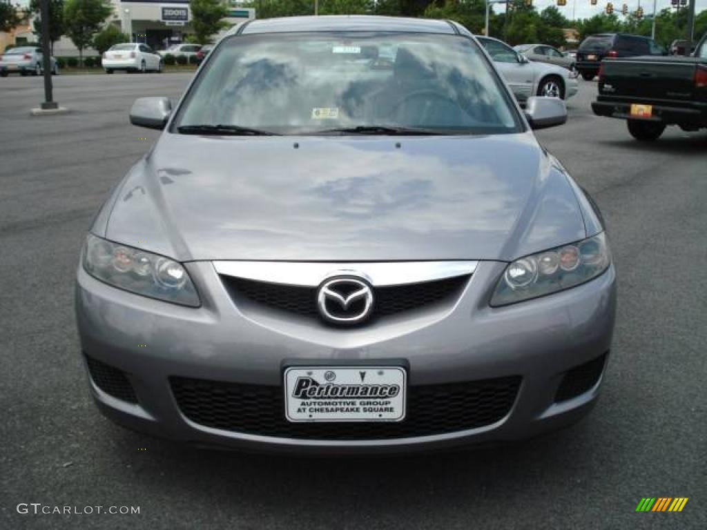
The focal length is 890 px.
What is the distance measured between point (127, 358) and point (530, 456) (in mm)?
1377

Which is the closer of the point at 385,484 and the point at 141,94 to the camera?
the point at 385,484

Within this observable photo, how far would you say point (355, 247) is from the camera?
8.53 ft

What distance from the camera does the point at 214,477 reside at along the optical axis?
9.40 ft

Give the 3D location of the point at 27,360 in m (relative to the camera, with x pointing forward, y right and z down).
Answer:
(3.94, -1.44, 0.42)

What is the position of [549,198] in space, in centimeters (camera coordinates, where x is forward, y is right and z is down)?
(304, 67, -23)

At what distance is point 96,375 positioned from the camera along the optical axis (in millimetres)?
2760

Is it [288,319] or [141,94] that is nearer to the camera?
[288,319]

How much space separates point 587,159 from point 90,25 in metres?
55.9

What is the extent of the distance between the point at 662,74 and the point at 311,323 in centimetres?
1081

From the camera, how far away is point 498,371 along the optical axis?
251 centimetres

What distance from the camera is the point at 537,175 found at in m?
3.21

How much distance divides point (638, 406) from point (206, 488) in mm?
1722

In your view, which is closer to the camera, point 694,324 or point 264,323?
point 264,323

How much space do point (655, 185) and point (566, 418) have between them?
730 cm

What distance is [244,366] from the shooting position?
8.07 ft

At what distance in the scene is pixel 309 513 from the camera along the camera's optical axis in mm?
2641

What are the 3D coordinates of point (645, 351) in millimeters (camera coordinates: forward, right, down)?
(4160, 1367, 405)

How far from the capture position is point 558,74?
744 inches

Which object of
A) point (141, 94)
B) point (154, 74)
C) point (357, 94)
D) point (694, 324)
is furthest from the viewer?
point (154, 74)

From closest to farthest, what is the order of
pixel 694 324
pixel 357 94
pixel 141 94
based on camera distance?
pixel 357 94 < pixel 694 324 < pixel 141 94

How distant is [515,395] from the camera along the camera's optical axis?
8.47 feet

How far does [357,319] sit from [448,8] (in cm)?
6495
